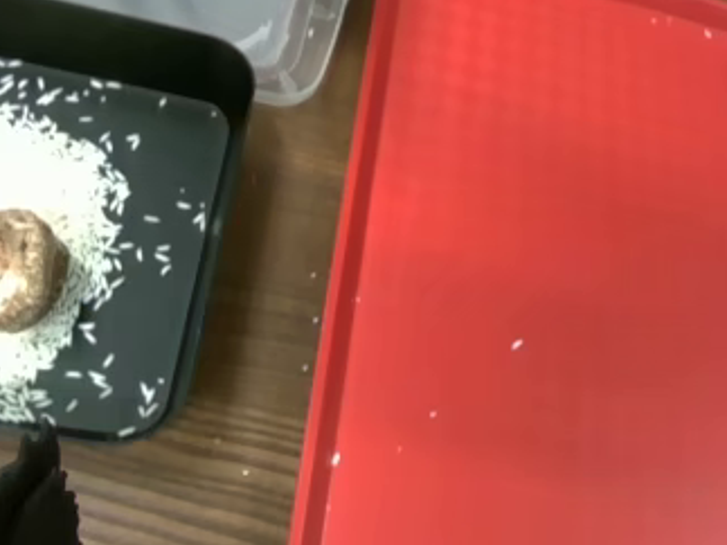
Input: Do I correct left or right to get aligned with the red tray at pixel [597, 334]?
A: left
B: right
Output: B
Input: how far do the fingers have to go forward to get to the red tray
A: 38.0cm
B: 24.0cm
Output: B
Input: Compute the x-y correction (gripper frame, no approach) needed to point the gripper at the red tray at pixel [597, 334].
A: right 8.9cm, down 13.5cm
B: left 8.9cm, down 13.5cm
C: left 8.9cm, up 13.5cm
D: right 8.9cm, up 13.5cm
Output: A
